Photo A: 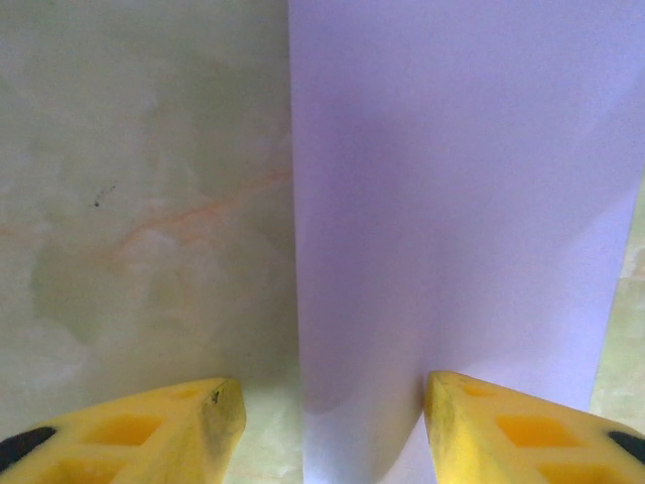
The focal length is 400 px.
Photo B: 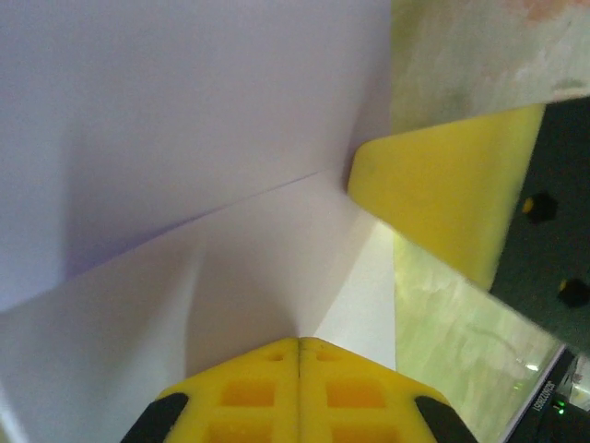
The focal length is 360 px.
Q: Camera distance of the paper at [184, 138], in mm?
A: approximately 64 mm
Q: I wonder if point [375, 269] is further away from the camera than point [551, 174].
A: yes
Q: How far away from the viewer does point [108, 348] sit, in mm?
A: approximately 62 mm
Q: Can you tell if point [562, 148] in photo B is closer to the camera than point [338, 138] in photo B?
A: yes
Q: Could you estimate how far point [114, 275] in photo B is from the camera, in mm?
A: approximately 61 mm
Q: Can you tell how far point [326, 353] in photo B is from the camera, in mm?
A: approximately 82 mm
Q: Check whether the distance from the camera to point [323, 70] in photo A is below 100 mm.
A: yes
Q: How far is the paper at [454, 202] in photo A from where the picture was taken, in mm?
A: approximately 89 mm
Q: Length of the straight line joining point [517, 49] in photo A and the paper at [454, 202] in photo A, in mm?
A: approximately 34 mm
